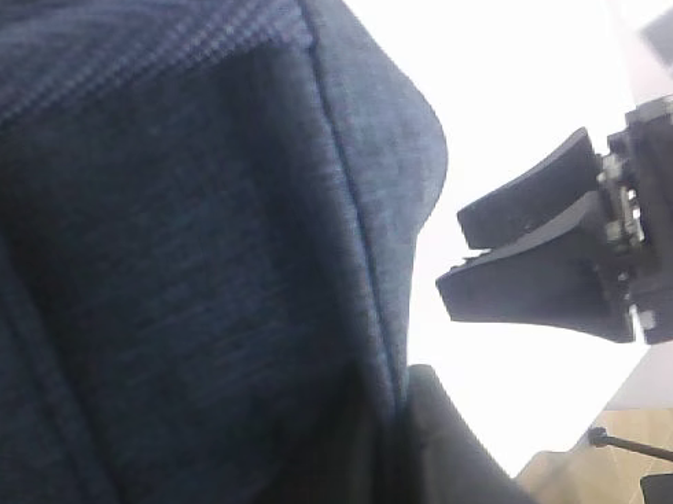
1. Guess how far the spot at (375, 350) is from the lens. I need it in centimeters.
About 9.7 cm from the camera.
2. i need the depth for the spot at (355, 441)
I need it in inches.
That's 3.5 in.
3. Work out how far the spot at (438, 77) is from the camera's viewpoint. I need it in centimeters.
48.0 cm from the camera.
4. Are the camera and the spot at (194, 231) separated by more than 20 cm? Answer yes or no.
no
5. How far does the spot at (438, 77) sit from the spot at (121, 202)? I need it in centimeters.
It's about 42.0 cm.
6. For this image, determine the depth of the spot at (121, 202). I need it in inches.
The camera is 3.6 in from the spot at (121, 202).
